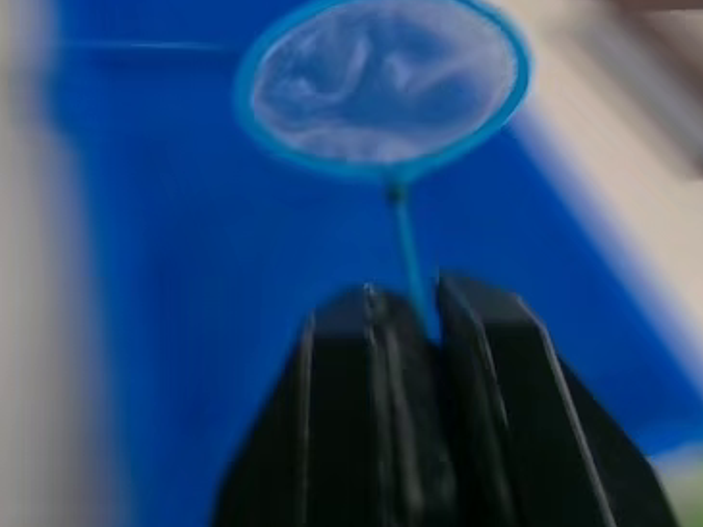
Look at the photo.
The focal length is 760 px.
lens-to-spot at pixel (440, 74) distance ... 18.4 cm
the spot at pixel (345, 374) z-depth ... 6.9 cm
estimated depth of the spot at pixel (251, 497) ... 6.2 cm
